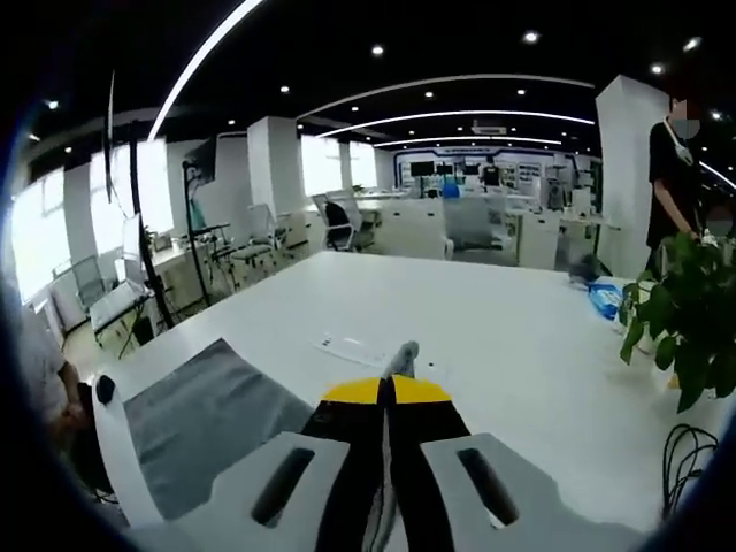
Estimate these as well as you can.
### Which one is more distant from the lens: the point at (x=391, y=208) or the point at (x=441, y=129)?
The point at (x=441, y=129)

### Which one is more distant from the lens: the point at (x=274, y=312) or the point at (x=549, y=271)?
The point at (x=549, y=271)

### Which one is more distant from the lens: the point at (x=267, y=261) or the point at (x=401, y=170)?
The point at (x=401, y=170)

### Estimate, in the real 3D scene, the distance from the point at (x=267, y=261) to the point at (x=549, y=271).
3.74 m

### Estimate how far the point at (x=274, y=312) lies from the point at (x=391, y=208) in the physical scene.
2.40 m

### Please report the distance between the lens and the point at (x=575, y=201).
2.20 m

### Measure the point at (x=401, y=170) to the point at (x=575, y=201), straight line.
4.62 m

